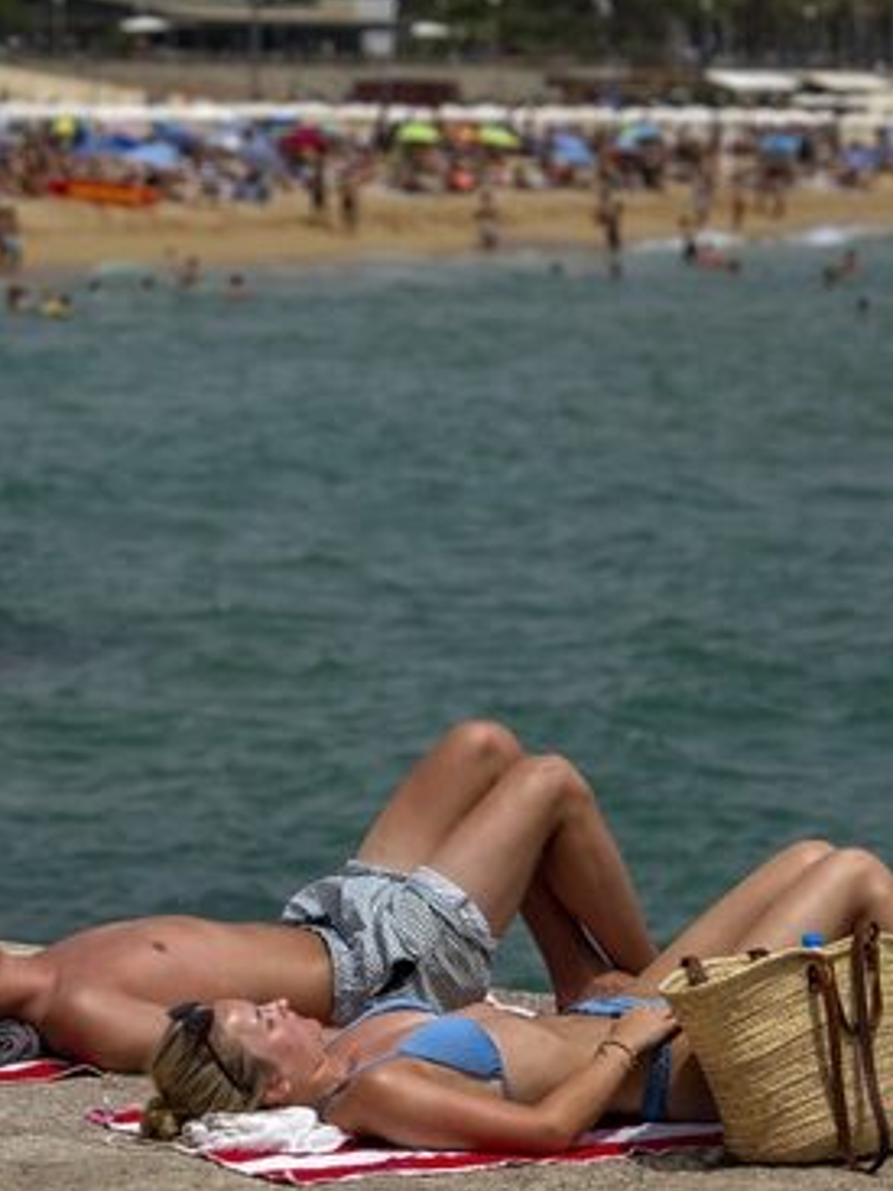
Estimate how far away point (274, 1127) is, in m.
5.809
